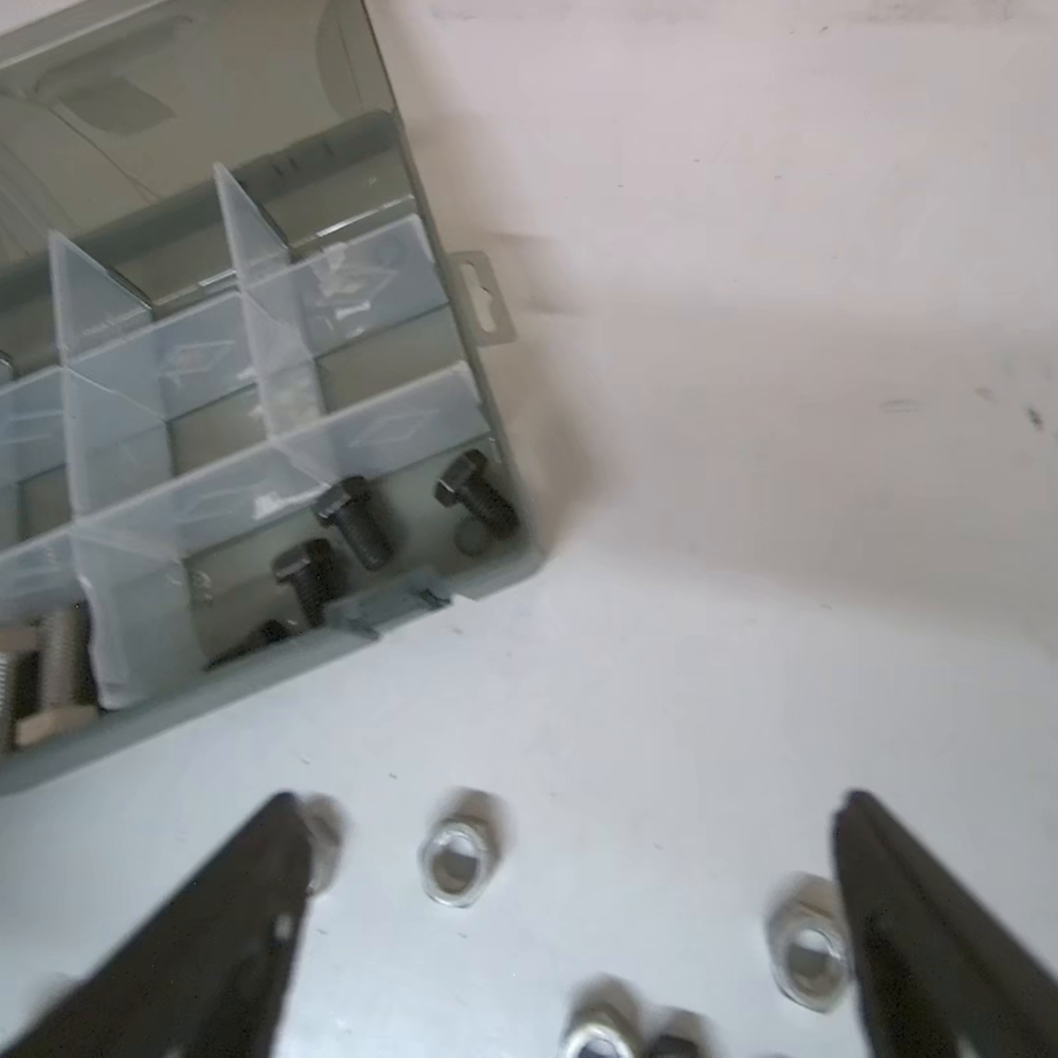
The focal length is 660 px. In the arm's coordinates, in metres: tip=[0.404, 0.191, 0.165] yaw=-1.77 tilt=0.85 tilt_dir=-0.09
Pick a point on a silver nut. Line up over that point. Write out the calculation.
Silver nut: pixel (461, 851)
Going straight down, the gripper lands at: (620, 780)
Error right in the image ≈ -0.058 m
Error up in the image ≈ -0.023 m
Image right, in the arm's axes = (cos(yaw), sin(yaw)) = (cos(-1.77), sin(-1.77)) = (-0.198, -0.980)
Image up, in the arm's axes = (-sin(yaw), cos(yaw)) = (0.980, -0.198)
Move = error right * image right + error up * image up = -0.058 * (-0.198, -0.980) + (-0.023) * (0.980, -0.198) = (-0.011, 0.061) m
Target = tip + move = (0.404, 0.191) + (-0.011, 0.061) = (0.393, 0.252) m
Distance to move = sqrt((-0.011)^2 + 0.061^2) = 0.062 m
Lined up already (within 0.02 m)? 0.062 >= 0.02, so no
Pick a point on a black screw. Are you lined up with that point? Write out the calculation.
Black screw: pixel (344, 508)
Going straight down, the gripper lands at: (620, 780)
Error right in the image ≈ -0.108 m
Error up in the image ≈ 0.094 m
Image right, in the arm's axes = (cos(yaw), sin(yaw)) = (cos(-1.77), sin(-1.77)) = (-0.198, -0.980)
Image up, in the arm's axes = (-sin(yaw), cos(yaw)) = (0.980, -0.198)
Move = error right * image right + error up * image up = -0.108 * (-0.198, -0.980) + 0.094 * (0.980, -0.198) = (0.114, 0.087) m
Target = tip + move = (0.404, 0.191) + (0.114, 0.087) = (0.518, 0.278) m
Distance to move = sqrt(0.114^2 + 0.087^2) = 0.143 m
Lined up (within 0.02 m)? 0.143 >= 0.02, so no
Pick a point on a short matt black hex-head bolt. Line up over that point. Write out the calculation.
Short matt black hex-head bolt: pixel (305, 565)
Going straight down, the gripper lands at: (620, 780)
Error right in the image ≈ -0.122 m
Error up in the image ≈ 0.071 m
Image right, in the arm's axes = (cos(yaw), sin(yaw)) = (cos(-1.77), sin(-1.77)) = (-0.198, -0.980)
Image up, in the arm's axes = (-sin(yaw), cos(yaw)) = (0.980, -0.198)
Move = error right * image right + error up * image up = -0.122 * (-0.198, -0.980) + 0.071 * (0.980, -0.198) = (0.094, 0.106) m
Target = tip + move = (0.404, 0.191) + (0.094, 0.106) = (0.498, 0.297) m
Distance to move = sqrt(0.094^2 + 0.106^2) = 0.142 m
Lined up already (within 0.02 m)? 0.142 >= 0.02, so no
